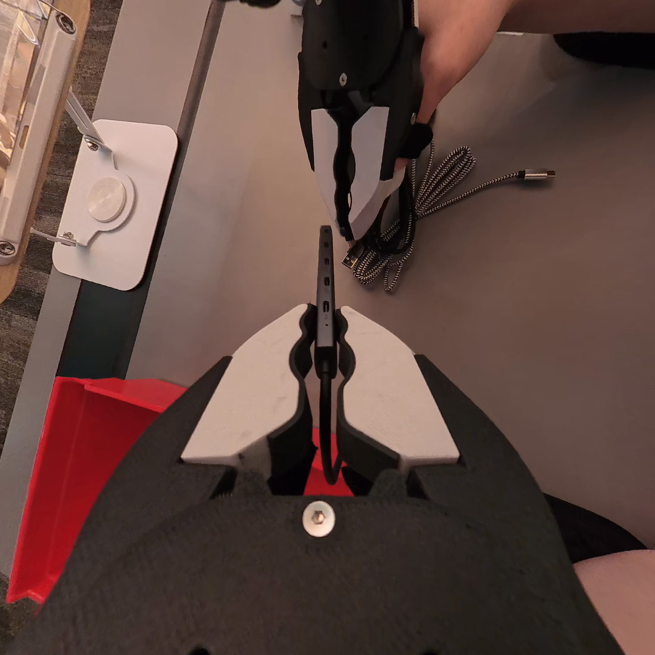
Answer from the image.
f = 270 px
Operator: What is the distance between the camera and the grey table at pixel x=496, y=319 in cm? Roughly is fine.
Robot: 27 centimeters
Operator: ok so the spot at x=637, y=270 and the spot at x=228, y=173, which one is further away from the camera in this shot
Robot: the spot at x=228, y=173
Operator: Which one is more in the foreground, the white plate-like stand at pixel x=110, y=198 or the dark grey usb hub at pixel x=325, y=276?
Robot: the dark grey usb hub
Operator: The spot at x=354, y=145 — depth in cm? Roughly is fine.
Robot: 19 centimeters
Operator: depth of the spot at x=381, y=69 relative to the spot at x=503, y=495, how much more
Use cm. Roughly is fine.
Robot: 10 centimeters
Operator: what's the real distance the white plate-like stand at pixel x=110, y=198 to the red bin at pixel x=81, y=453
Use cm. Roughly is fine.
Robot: 32 centimeters
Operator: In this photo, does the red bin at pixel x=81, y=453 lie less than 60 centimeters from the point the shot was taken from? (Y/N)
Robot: Y
